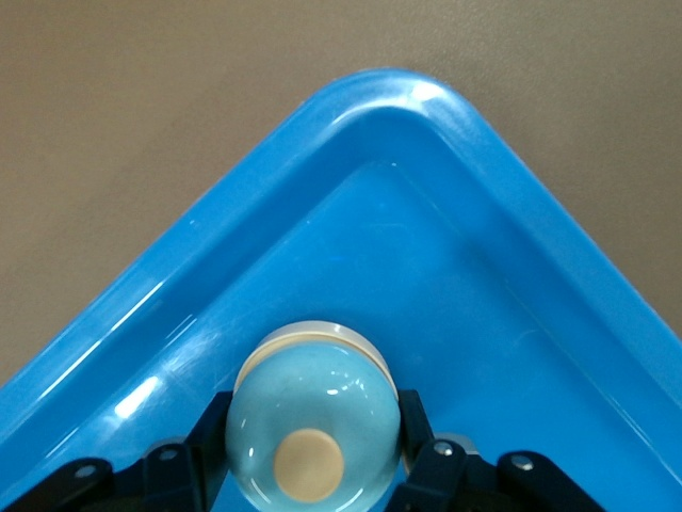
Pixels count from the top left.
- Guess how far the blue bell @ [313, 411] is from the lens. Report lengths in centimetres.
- 12.0 cm.
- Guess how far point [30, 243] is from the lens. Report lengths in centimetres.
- 16.6 cm.
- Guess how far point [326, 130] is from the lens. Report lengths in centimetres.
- 12.8 cm.
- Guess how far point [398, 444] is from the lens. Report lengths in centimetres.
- 12.9 cm.
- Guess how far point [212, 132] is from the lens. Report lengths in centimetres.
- 16.2 cm.
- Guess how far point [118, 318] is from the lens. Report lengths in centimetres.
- 13.2 cm.
